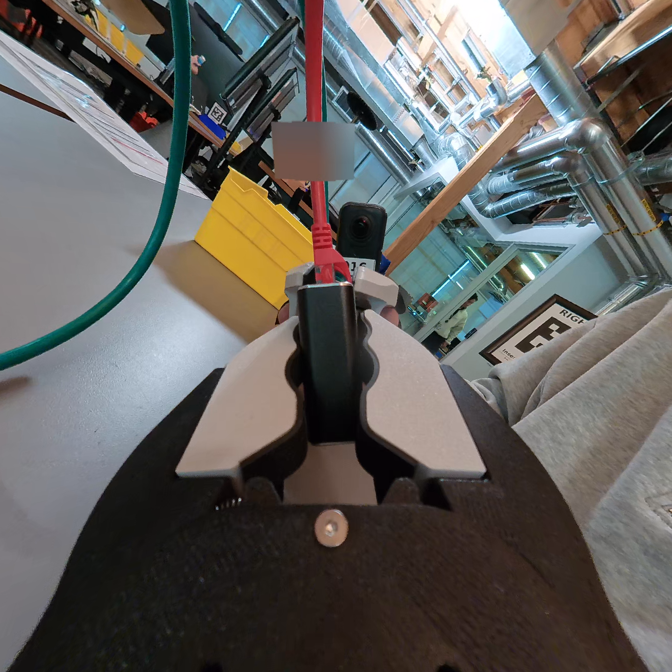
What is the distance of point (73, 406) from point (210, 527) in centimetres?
11.9

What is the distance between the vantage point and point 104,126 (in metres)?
0.456

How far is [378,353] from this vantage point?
0.099 meters

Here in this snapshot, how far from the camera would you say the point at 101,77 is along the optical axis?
352.5 cm

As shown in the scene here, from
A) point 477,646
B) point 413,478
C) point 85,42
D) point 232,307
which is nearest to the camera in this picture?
point 477,646

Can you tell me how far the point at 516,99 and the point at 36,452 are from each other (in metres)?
3.688

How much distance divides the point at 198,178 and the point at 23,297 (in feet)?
12.339

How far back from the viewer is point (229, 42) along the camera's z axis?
14.633ft

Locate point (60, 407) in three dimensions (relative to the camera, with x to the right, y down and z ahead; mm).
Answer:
(-117, 30, 120)

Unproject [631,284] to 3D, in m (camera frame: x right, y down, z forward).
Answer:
(2.709, -0.476, 2.581)

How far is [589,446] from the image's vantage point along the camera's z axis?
25.6 centimetres

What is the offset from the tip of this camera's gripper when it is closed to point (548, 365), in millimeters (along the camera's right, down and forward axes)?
(270, 47, 212)

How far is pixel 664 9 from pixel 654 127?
2.687 ft

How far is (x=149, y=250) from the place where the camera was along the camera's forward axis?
0.133m

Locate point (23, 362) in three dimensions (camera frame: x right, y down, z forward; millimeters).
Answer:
(-136, 12, 123)

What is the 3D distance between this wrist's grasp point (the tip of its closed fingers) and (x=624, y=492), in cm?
27.4

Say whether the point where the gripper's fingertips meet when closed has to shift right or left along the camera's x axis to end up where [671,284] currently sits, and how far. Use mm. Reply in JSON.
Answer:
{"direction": "right", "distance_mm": 2773}

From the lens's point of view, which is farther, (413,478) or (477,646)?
(413,478)

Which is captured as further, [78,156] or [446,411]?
[78,156]

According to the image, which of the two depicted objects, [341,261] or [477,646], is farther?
[341,261]

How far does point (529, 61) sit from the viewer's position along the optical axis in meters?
1.958

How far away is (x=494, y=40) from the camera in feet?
6.634

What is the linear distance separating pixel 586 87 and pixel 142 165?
3.073m

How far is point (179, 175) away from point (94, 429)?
0.120m

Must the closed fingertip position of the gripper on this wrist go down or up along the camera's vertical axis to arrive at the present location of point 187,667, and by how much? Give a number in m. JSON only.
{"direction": "down", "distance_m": 0.052}

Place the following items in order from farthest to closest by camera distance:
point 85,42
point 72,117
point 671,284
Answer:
1. point 671,284
2. point 85,42
3. point 72,117

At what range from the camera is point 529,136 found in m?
2.827
